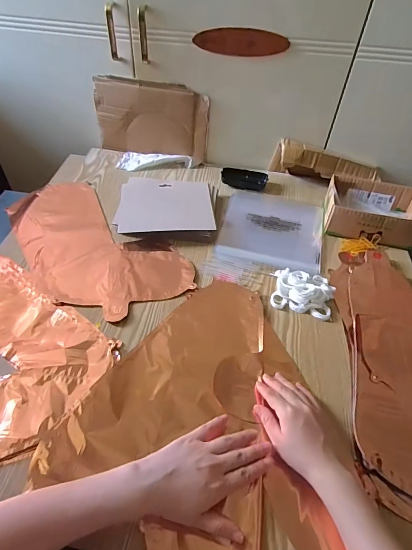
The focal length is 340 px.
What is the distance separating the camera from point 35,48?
3.524ft

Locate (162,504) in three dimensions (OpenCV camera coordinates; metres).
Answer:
(-0.045, 0.237, 0.354)

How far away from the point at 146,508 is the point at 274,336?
11.71 inches

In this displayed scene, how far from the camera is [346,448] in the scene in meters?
0.446

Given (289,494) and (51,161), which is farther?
(51,161)

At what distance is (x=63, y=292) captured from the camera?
591 mm

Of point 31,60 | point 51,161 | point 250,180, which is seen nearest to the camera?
point 250,180

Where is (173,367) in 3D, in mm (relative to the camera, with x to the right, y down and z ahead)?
(-48, 137, 508)

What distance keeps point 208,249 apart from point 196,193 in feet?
0.505

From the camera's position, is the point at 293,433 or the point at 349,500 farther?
the point at 293,433

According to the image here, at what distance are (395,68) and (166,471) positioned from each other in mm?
847

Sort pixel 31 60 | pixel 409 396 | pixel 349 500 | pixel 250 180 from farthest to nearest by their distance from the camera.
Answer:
1. pixel 31 60
2. pixel 250 180
3. pixel 409 396
4. pixel 349 500

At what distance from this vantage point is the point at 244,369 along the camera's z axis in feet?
1.661

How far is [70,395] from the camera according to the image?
0.466 meters

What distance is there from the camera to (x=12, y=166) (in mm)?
1131

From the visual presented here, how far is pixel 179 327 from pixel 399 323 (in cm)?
36.4

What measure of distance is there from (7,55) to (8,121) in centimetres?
18.7

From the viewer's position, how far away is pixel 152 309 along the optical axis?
57.8cm

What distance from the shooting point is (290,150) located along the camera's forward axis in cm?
81.9

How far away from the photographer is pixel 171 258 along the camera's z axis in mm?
655

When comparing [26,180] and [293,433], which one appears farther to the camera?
[26,180]

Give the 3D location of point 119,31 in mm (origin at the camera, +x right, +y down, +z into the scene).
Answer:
(-184, -518, 719)

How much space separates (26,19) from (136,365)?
3.749 feet
